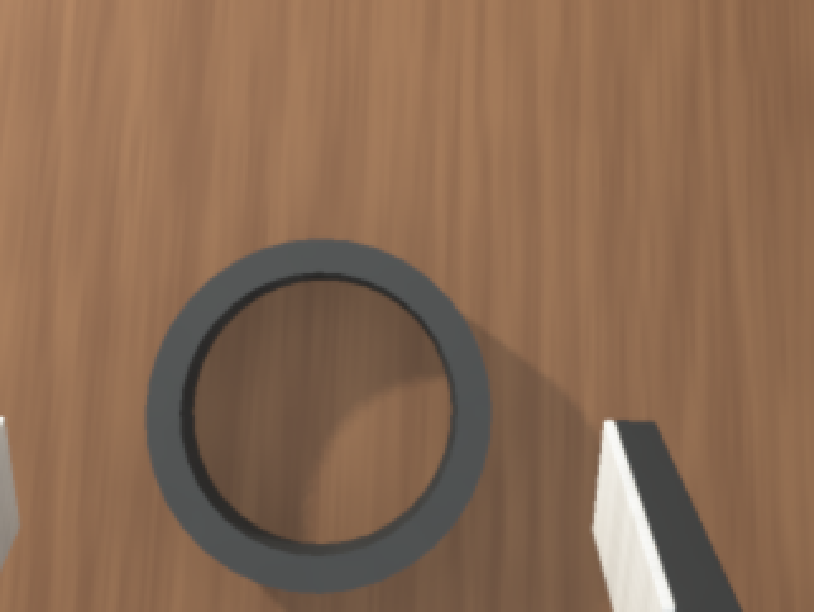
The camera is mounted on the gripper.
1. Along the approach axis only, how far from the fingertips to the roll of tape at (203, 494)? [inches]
The forward distance from the fingertips along the gripper's axis to the roll of tape at (203, 494) is 4.2 inches.
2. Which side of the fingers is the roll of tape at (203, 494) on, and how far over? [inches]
The TCP must translate sideways to align with the roll of tape at (203, 494), by 1.5 inches to the left.
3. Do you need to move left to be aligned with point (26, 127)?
Yes
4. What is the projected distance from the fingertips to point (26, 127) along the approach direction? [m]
The forward distance from the fingertips along the gripper's axis to point (26, 127) is 0.185 meters.
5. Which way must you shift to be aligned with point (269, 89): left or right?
To bring the tool in line with point (269, 89), nudge it left.
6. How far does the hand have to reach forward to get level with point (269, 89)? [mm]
The along-axis distance from the fingertips to point (269, 89) works out to 192 millimeters.
